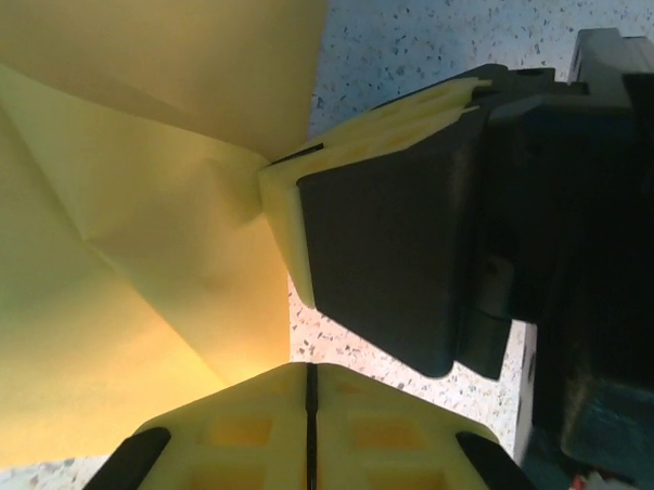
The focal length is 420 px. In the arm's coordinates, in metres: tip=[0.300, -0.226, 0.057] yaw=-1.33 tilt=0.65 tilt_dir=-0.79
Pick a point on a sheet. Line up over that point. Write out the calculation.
Sheet: at (123, 240)
Spot straight below the gripper: (231, 319)
Gap right in the image ≈ -0.030 m
Gap up in the image ≈ 0.029 m
Image right, in the arm's axes = (cos(yaw), sin(yaw)) = (cos(-1.33), sin(-1.33)) = (0.238, -0.971)
Image up, in the arm's axes = (-sin(yaw), cos(yaw)) = (0.971, 0.238)
Move = gap right * image right + gap up * image up = -0.030 * (0.238, -0.971) + 0.029 * (0.971, 0.238) = (0.021, 0.036) m
Target = tip + move = (0.300, -0.226) + (0.021, 0.036) = (0.321, -0.190) m
Length of the move = sqrt(0.021^2 + 0.036^2) = 0.042 m
Lined up already (within 0.02 m)? 0.042 >= 0.02, so no
